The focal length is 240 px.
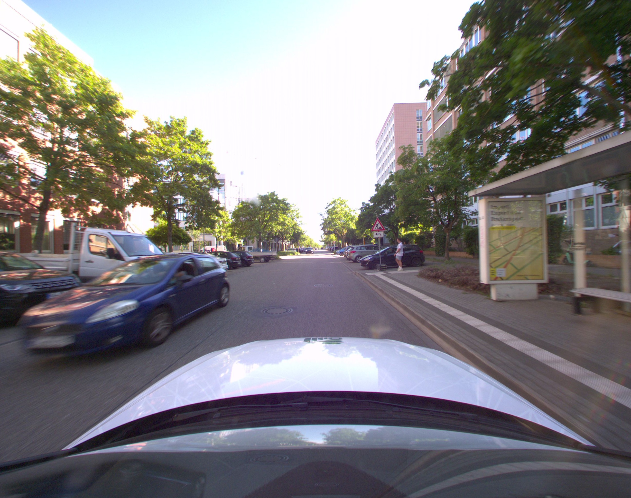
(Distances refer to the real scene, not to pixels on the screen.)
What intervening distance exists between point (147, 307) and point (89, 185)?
10.3 m

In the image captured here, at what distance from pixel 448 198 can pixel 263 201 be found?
2456cm

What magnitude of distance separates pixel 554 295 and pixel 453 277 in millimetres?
2424

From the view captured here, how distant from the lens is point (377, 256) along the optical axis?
1427cm

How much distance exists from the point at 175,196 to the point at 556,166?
19.8m

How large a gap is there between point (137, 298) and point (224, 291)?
8.47 feet

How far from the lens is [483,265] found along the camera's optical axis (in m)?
5.28

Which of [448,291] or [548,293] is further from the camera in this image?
[448,291]

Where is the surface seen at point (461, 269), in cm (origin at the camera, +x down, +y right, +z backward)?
(77, 516, -859)

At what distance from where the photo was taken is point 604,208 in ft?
47.6

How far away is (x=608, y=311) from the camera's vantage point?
4078 millimetres

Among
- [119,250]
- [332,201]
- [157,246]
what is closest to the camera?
[119,250]

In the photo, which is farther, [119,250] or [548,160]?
[119,250]

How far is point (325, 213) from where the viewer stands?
167 ft

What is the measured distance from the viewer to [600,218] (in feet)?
48.2

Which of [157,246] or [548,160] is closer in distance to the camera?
[548,160]

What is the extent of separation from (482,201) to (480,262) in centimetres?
135

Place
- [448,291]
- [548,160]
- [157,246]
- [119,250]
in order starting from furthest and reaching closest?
[157,246] > [119,250] > [448,291] > [548,160]

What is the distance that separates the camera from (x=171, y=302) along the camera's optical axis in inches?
167

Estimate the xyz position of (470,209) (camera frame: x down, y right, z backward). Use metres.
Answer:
(-4.30, 17.41, -27.33)

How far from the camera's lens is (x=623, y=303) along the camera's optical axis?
396cm

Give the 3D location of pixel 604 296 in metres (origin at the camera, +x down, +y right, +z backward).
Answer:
(0.75, 4.41, -3.66)

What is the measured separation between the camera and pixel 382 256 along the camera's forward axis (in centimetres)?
1434
